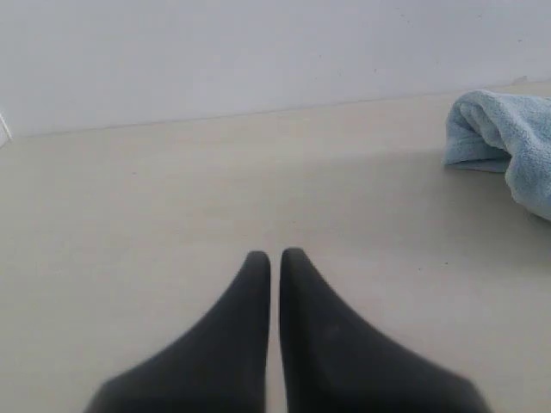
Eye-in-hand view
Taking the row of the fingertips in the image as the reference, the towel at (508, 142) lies above it.
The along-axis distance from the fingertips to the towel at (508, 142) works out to 26.0 centimetres.
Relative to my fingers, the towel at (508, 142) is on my right.
